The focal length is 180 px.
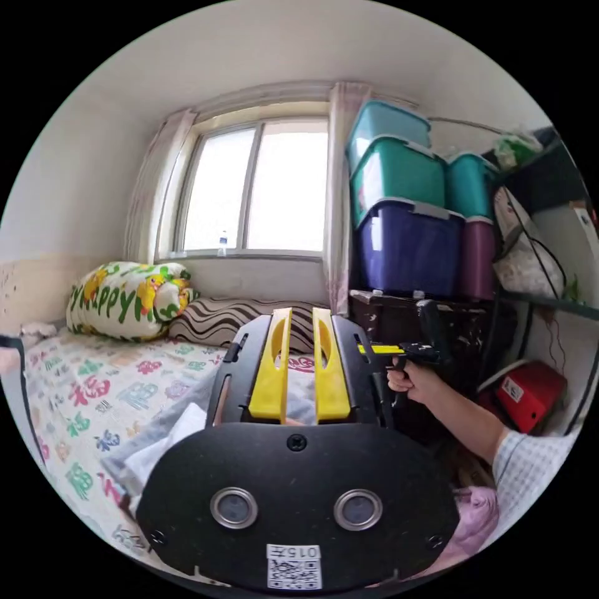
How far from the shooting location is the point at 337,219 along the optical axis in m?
1.017

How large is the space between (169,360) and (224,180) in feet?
5.550

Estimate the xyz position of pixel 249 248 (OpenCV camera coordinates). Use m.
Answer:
(-0.463, -0.525, 1.498)

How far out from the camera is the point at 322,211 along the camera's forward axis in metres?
1.390

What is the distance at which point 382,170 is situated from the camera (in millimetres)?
536

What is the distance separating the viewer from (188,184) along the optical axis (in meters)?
1.413

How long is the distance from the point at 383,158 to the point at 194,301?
54.54 inches

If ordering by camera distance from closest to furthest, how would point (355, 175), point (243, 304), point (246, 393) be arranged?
point (246, 393) < point (355, 175) < point (243, 304)

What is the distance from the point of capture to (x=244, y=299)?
1.243 meters

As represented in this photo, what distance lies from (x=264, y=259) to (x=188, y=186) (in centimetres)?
134.3

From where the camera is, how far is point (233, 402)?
0.207 ft

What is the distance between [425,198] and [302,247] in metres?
1.057

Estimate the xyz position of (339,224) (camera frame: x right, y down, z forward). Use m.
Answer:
(0.238, -0.514, 1.022)

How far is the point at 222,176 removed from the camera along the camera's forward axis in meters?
1.404

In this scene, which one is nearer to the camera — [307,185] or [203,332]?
[203,332]

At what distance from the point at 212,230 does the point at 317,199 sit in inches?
40.46

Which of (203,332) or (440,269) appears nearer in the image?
(440,269)

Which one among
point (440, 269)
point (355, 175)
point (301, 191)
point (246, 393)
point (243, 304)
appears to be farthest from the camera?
point (301, 191)

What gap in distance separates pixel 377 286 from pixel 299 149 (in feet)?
5.225

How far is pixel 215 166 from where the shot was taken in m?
1.393

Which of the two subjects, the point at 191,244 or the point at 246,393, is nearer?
the point at 246,393

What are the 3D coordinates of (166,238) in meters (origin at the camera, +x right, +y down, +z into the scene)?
(-1.381, -0.701, 1.414)

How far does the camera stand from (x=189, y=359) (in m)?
0.765
